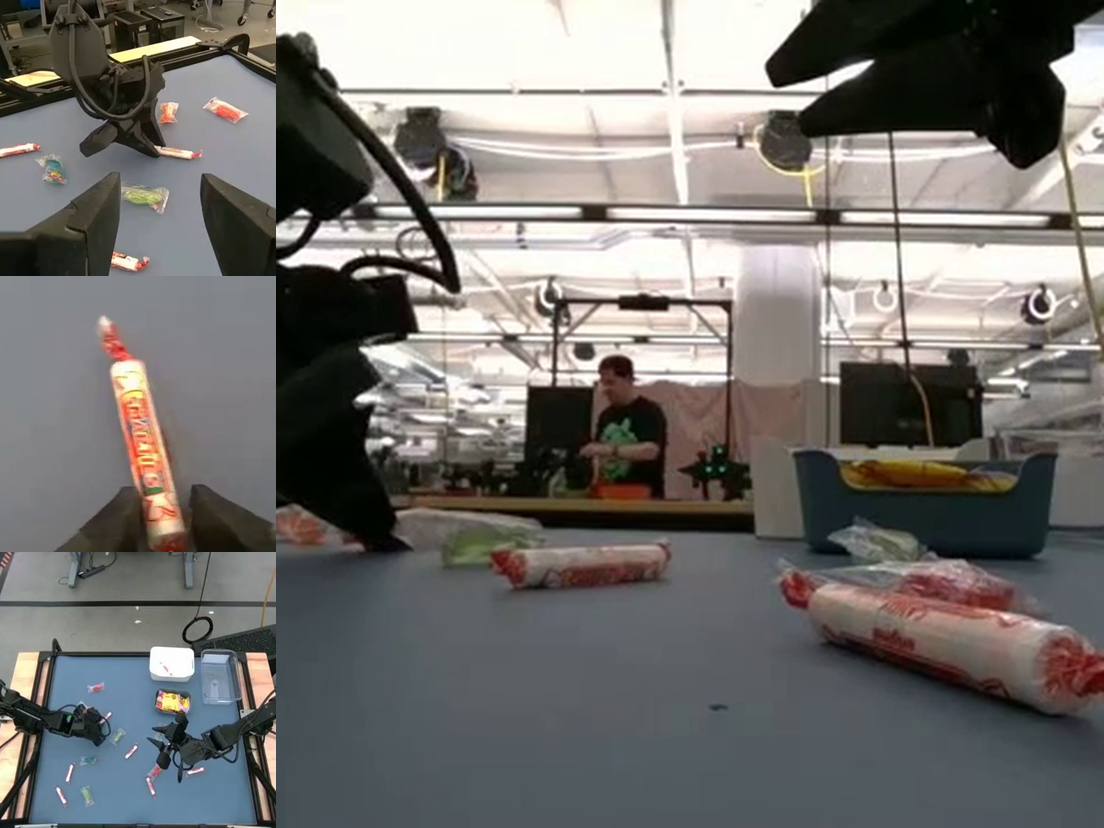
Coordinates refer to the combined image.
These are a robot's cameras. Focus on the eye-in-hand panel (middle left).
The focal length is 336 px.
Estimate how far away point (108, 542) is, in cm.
6.9
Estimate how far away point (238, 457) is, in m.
0.111
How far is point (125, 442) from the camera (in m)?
0.115
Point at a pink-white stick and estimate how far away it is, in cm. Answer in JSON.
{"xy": [139, 446], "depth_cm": 10.5}
